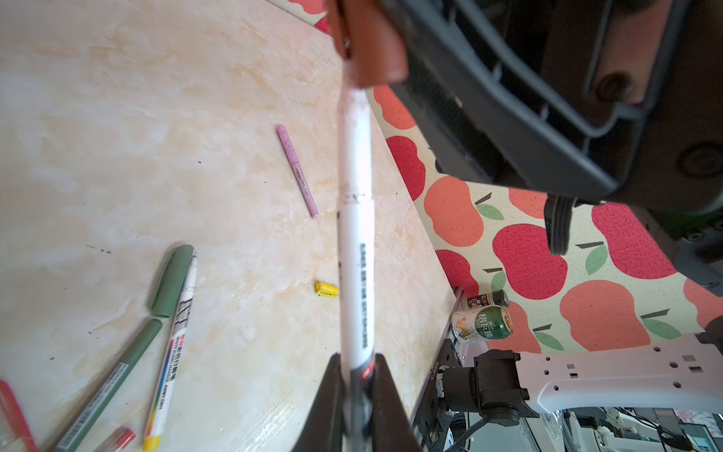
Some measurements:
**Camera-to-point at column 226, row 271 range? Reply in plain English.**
Roughly 254 mm.

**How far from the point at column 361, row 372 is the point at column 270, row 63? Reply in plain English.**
Somewhere around 468 mm.

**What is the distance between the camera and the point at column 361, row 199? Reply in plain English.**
About 65 mm from the camera.

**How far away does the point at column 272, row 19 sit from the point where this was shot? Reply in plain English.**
It's roughly 467 mm from the lens.

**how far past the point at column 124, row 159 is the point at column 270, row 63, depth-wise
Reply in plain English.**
The point at column 270, row 63 is farther by 196 mm.

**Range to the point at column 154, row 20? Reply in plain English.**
Maybe 289 mm.

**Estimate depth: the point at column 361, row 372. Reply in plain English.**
76 mm from the camera.

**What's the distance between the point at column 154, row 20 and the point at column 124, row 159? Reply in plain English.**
Best guess: 178 mm.

